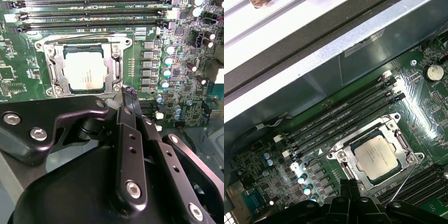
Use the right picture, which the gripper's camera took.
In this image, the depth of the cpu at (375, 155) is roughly 21.5 centimeters.
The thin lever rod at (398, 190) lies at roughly 21.7 centimeters from the camera.
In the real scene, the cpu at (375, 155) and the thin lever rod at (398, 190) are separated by 5.2 centimeters, point to point.
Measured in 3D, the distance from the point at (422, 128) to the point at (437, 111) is 2.8 centimeters.
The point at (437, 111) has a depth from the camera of 22.2 centimeters.
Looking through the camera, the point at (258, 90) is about 8.2 centimeters away.
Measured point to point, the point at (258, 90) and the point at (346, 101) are 15.3 centimeters apart.
